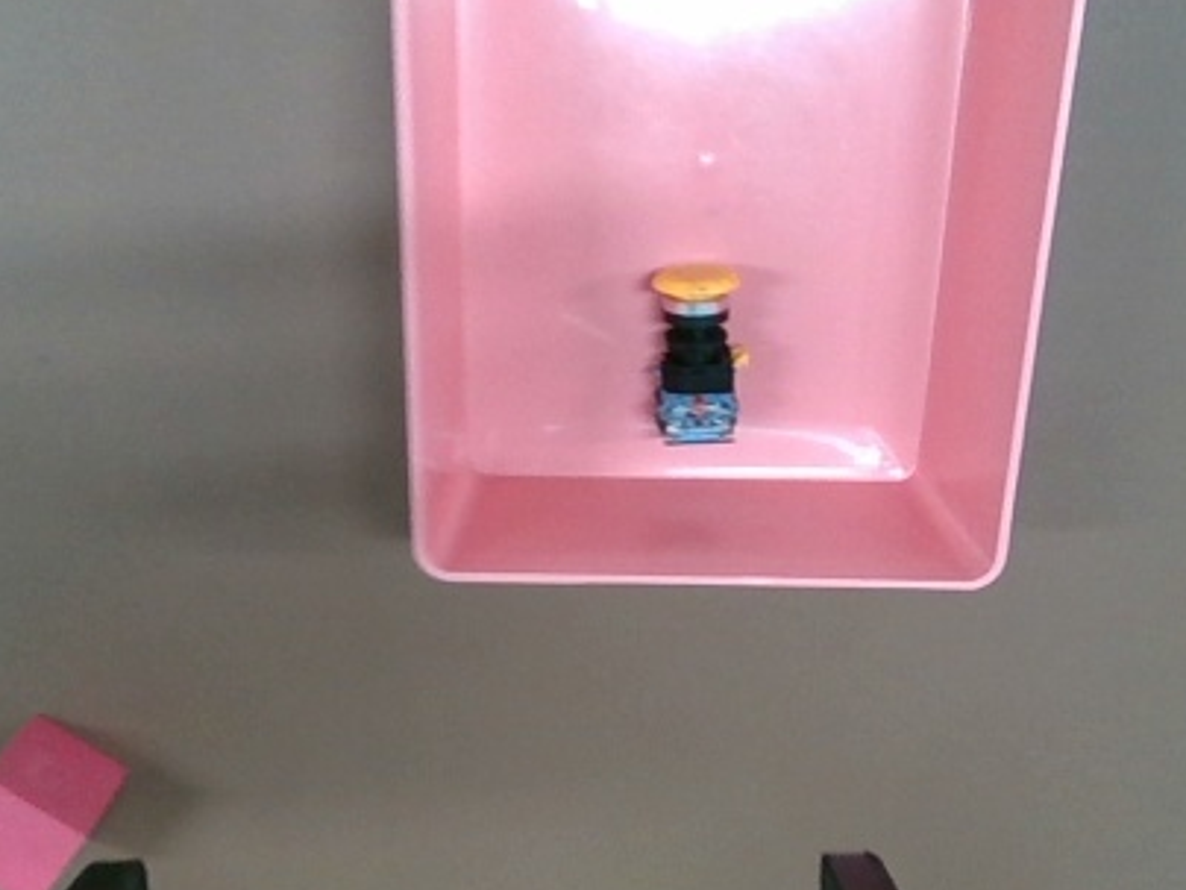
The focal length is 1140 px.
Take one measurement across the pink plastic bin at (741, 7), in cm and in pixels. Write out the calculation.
Real size ~ 24.4 cm
Opposite edges: (400, 168), (1058, 168)
Size in pixels = 1058 - 400 = 658 px
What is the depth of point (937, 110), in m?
0.498
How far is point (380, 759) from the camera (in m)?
0.619
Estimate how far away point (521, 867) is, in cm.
63.9
